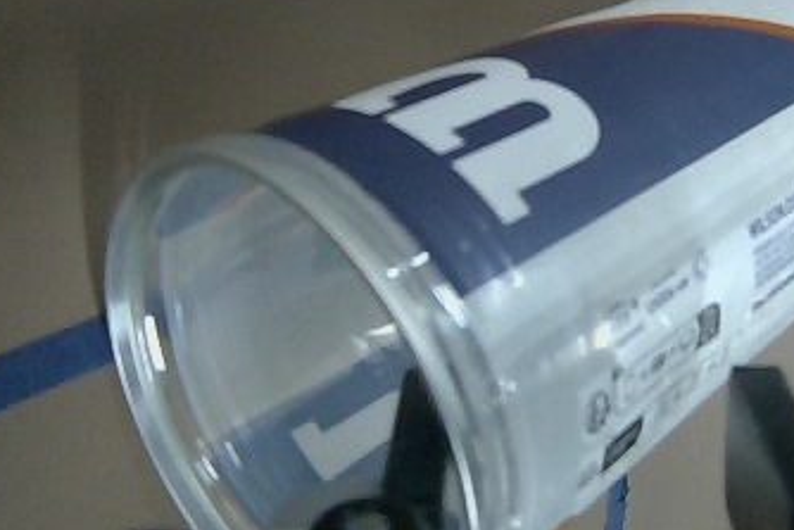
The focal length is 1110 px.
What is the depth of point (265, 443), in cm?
18.3
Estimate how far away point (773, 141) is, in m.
0.19
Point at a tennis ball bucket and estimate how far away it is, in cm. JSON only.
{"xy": [566, 222], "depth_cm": 15.3}
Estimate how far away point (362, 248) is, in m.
0.14
